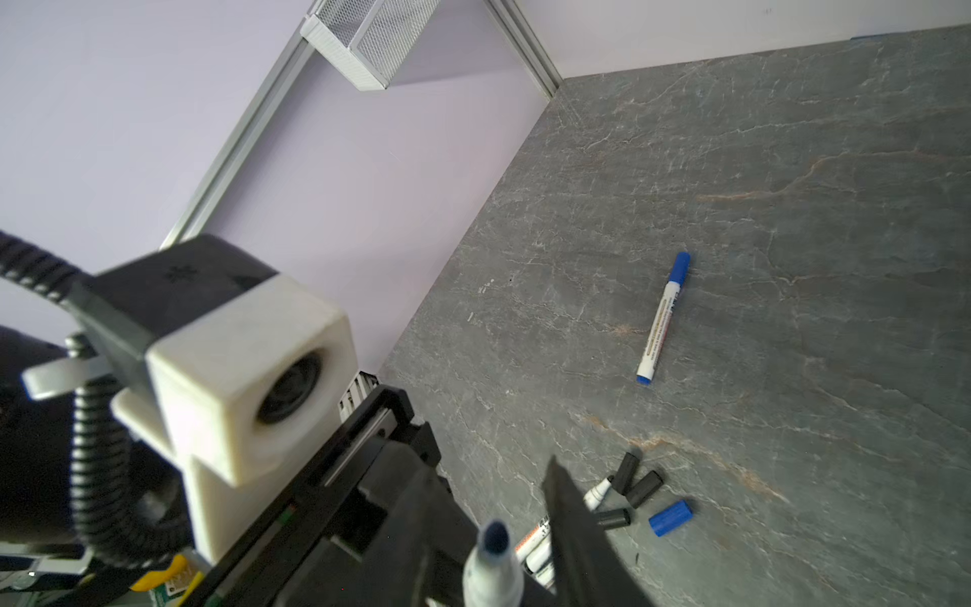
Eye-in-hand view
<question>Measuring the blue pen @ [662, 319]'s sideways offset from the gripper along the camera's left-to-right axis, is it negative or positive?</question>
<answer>Positive.</answer>
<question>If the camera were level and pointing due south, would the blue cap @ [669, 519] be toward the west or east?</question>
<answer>West.</answer>
